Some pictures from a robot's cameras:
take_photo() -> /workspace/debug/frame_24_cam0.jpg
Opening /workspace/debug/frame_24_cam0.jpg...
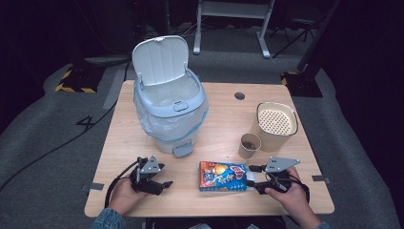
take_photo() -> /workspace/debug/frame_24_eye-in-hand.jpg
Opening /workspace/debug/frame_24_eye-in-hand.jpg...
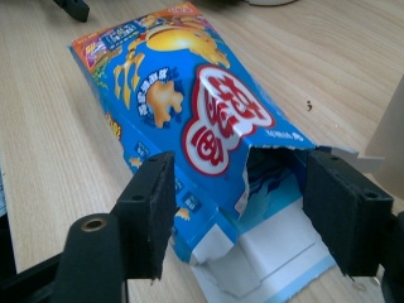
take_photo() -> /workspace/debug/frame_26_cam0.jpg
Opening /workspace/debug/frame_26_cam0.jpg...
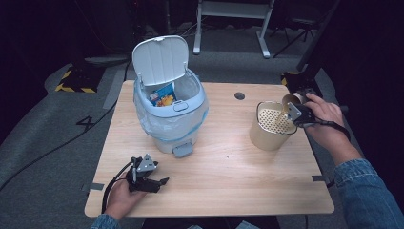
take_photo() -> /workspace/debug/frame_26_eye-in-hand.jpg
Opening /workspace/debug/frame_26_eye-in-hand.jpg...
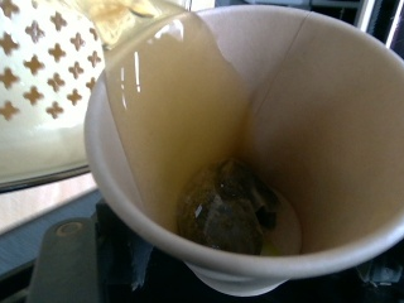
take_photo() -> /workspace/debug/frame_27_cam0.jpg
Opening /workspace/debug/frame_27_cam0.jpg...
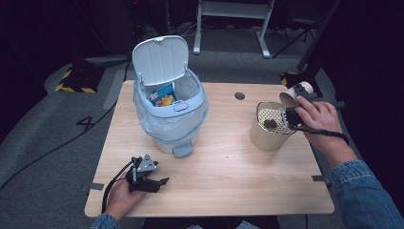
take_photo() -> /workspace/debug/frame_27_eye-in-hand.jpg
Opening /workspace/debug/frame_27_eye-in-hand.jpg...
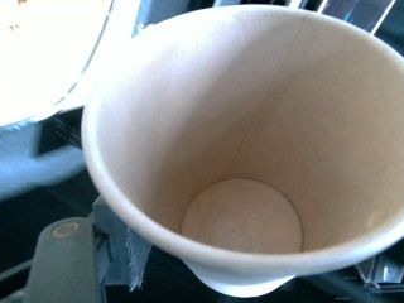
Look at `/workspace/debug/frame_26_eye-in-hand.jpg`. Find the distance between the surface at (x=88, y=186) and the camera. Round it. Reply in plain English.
11 inches from the camera.
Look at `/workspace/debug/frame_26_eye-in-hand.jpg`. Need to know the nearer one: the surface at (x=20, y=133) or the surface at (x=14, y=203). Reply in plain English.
The surface at (x=20, y=133) is nearer the lens.
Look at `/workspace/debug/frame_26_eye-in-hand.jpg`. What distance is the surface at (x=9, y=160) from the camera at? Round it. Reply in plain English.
Its depth is about 4 inches.
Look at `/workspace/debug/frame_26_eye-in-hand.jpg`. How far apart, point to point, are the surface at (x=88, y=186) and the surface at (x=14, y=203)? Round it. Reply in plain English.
Roughly 3 inches in a straight line.
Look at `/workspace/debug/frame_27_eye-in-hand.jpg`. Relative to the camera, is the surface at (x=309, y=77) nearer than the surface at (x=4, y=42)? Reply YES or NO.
YES
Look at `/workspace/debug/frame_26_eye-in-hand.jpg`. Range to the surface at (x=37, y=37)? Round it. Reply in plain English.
Maybe 5 inches.
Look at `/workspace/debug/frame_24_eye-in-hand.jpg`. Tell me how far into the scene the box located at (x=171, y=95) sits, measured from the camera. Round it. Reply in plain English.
About 5 inches.
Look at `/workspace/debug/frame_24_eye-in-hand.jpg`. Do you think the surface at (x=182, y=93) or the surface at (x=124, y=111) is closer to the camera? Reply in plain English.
The surface at (x=182, y=93) is nearer.
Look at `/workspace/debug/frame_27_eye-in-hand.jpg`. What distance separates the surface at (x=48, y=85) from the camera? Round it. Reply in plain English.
About 6 inches from the camera.
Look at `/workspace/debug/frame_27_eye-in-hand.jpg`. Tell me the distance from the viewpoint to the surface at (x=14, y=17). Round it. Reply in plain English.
That's 5 inches.
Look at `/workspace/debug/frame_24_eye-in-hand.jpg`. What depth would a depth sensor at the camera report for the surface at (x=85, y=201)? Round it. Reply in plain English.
Somewhere near 6 inches.
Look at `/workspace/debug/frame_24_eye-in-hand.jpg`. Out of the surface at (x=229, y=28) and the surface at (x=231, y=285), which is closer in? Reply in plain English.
The surface at (x=231, y=285) sits closer.
